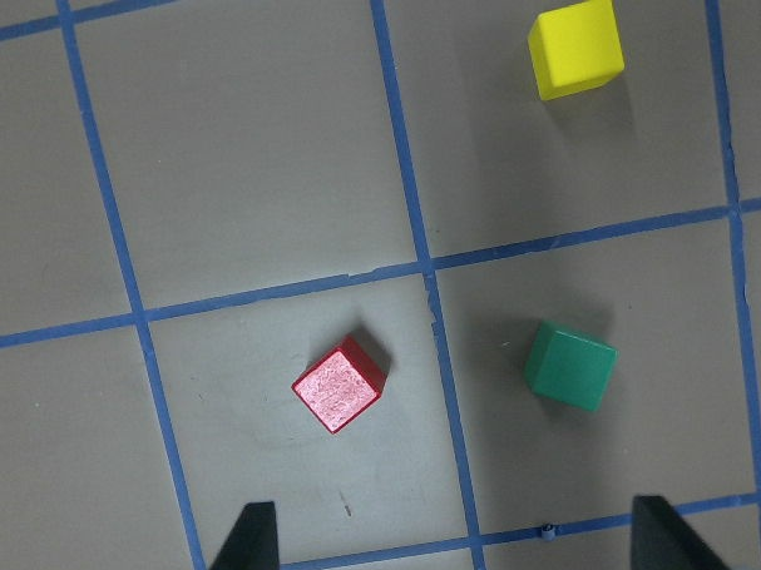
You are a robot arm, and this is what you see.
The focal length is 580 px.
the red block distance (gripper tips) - 0.27 metres
